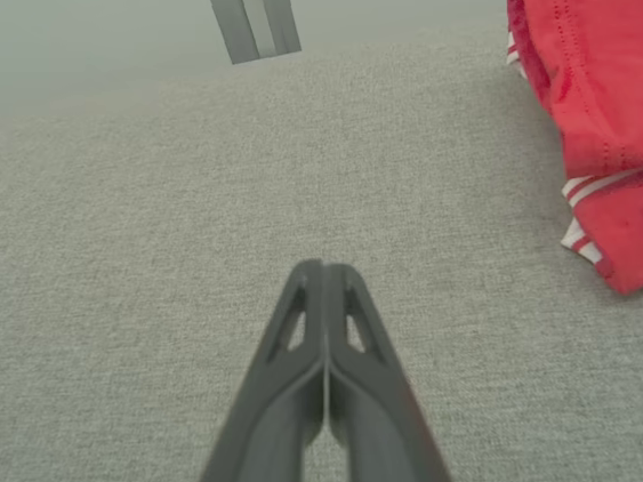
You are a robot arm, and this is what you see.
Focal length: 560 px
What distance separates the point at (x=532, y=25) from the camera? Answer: 23.9 cm
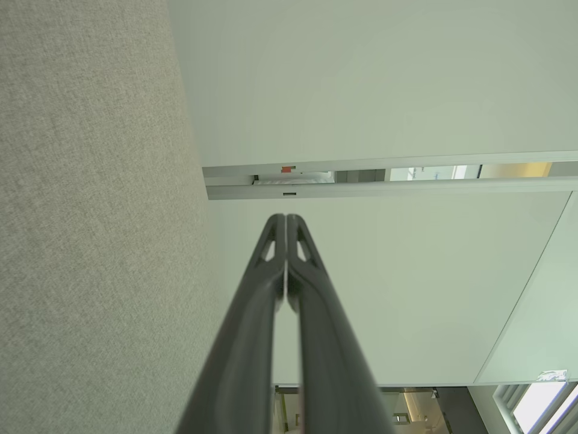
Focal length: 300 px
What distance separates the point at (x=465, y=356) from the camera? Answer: 125.8 cm
